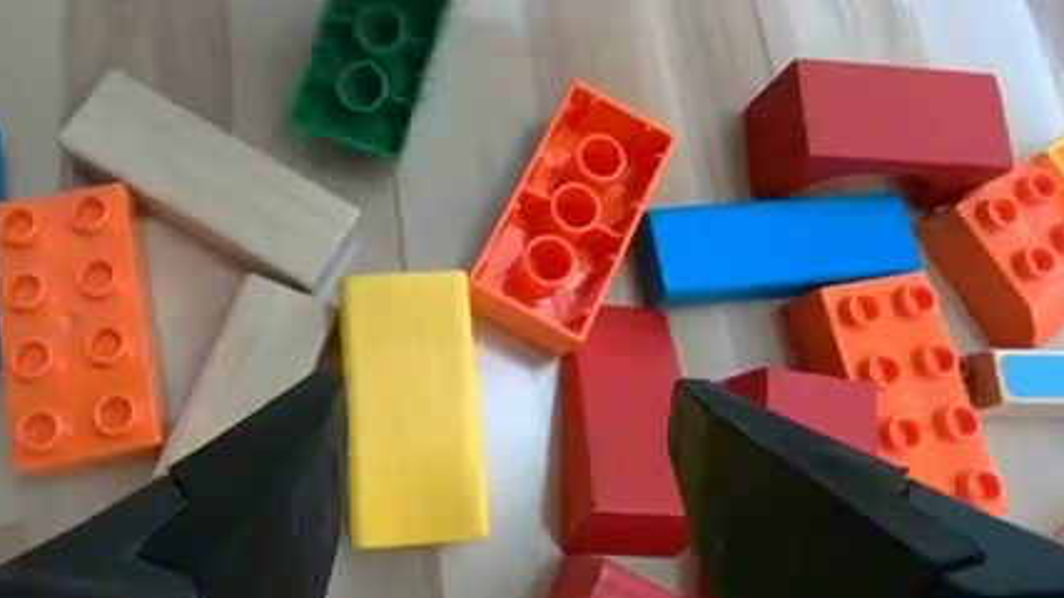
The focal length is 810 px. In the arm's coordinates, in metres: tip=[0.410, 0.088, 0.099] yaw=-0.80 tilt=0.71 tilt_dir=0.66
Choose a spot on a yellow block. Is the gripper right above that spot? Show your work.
Yellow block: pixel (412, 404)
Going straight down, the gripper lands at: (463, 468)
Error right in the image: about -0.012 m
Error up in the image: about 0.014 m
Image right, in the arm's axes = (cos(yaw), sin(yaw)) = (cos(-0.80), sin(-0.80)) = (0.697, -0.717)
Image up, in the arm's axes = (-sin(yaw), cos(yaw)) = (0.717, 0.697)
Move = error right * image right + error up * image up = -0.012 * (0.697, -0.717) + 0.014 * (0.717, 0.697) = (0.002, 0.018) m
Goal = tip + move = (0.410, 0.088) + (0.002, 0.018) = (0.412, 0.106) m
Distance to move = sqrt(0.002^2 + 0.018^2) = 0.018 m
Lined up (within 0.02 m)? 0.018 < 0.02, so yes
